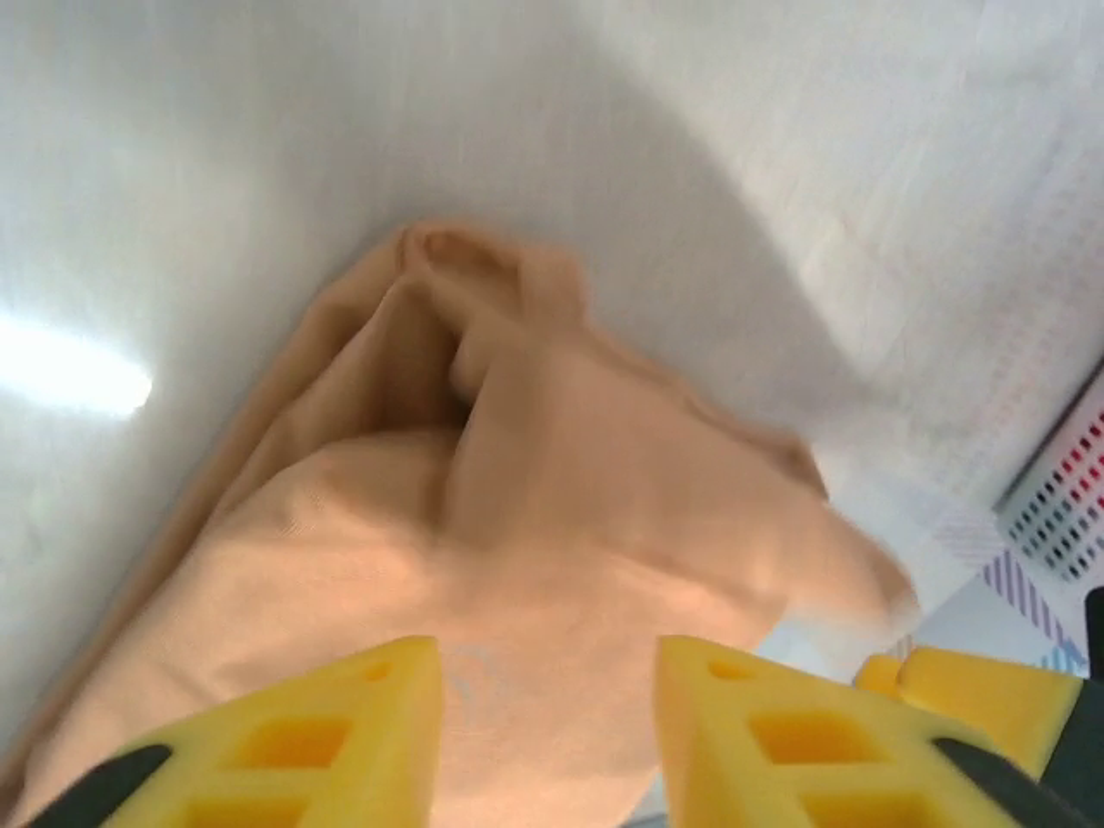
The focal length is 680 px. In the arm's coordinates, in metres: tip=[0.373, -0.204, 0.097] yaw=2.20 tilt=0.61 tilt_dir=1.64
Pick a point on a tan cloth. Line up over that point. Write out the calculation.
Tan cloth: at (454, 466)
Spot straight below the gripper: (374, 397)
Error right in the picture ≈ 0.010 m
Error up in the picture ≈ -0.015 m
Picture right, in the arm's axes = (cos(yaw), sin(yaw)) = (cos(2.20), sin(2.20)) = (-0.589, 0.808)
Picture up, in the arm's axes = (-sin(yaw), cos(yaw)) = (-0.808, -0.589)
Move = error right × picture right + error up × picture up = 0.010 × (-0.589, 0.808) + (-0.015) × (-0.808, -0.589) = (0.006, 0.017) m
Goal = tip + move = (0.373, -0.204) + (0.006, 0.017) = (0.379, -0.187) m
Distance to move = √(0.006² + 0.017²) = 0.018 m
Lined up already (within 0.02 m)? 0.018 < 0.02, so yes
